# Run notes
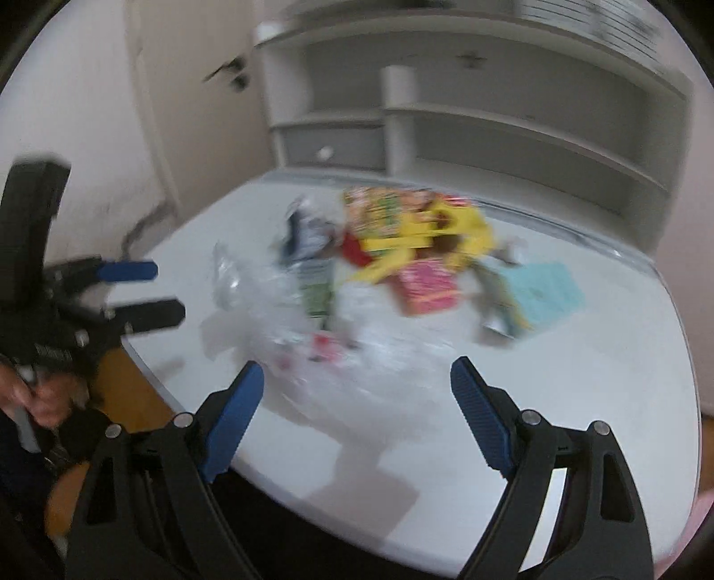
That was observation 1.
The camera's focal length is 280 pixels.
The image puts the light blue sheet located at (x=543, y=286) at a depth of 20.8 cm.
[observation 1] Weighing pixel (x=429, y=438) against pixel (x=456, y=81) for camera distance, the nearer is pixel (x=429, y=438).
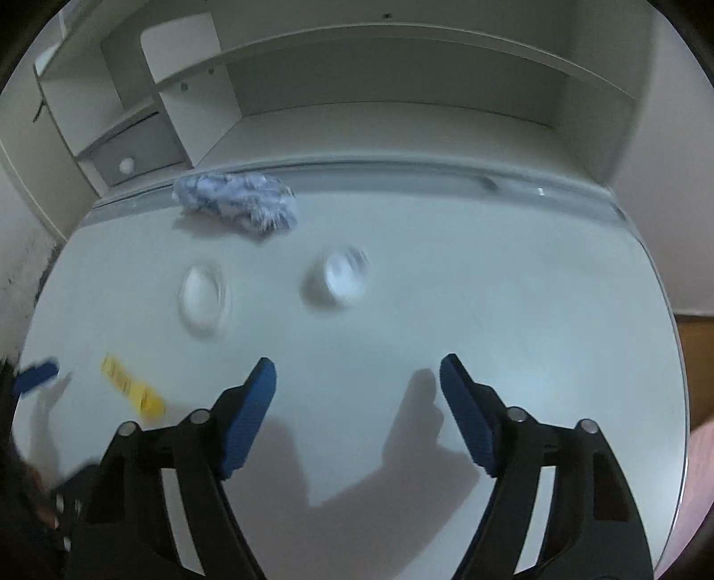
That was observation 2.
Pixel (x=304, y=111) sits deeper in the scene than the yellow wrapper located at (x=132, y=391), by 19.2 cm.
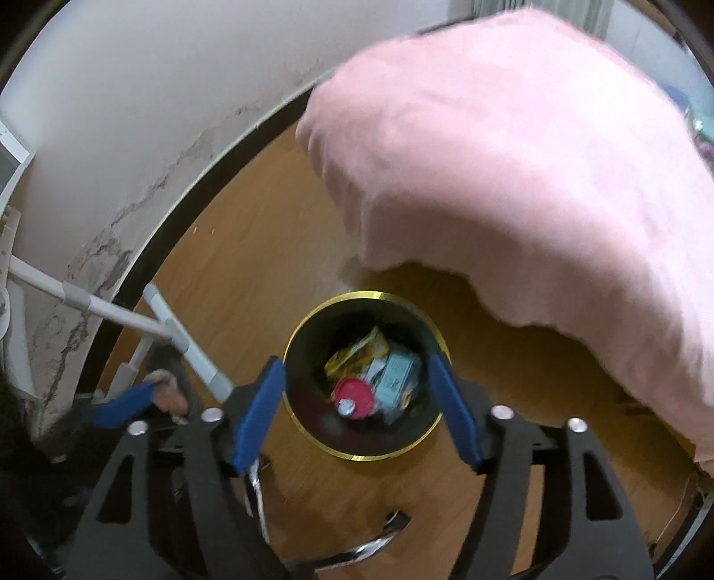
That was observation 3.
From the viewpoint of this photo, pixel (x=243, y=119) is 74.9 cm away.
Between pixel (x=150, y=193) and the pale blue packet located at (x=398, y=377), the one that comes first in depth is the pale blue packet located at (x=398, y=377).
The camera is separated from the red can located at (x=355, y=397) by 51.9 cm.
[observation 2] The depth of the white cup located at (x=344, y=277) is 15.5 cm.
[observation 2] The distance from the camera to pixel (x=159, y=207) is 23.5 cm.
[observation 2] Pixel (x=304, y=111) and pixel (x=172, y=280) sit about 28.5 cm from each other.
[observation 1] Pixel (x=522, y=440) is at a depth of 6.3 cm.
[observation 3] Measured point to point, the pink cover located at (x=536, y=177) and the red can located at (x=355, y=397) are 48.1 cm apart.
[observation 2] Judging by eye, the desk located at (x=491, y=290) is 15.0 cm from the camera.
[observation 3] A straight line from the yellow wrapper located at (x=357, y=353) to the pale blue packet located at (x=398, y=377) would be 9.2 cm long.
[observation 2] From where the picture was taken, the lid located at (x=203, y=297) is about 16.5 cm away.
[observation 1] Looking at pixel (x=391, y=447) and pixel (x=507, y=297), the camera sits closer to pixel (x=391, y=447).
